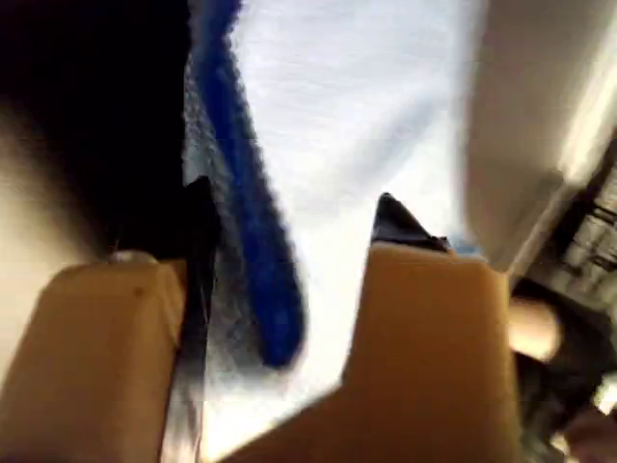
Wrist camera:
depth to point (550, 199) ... 672 mm.
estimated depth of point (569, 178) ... 682 mm.
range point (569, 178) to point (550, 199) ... 43 mm.
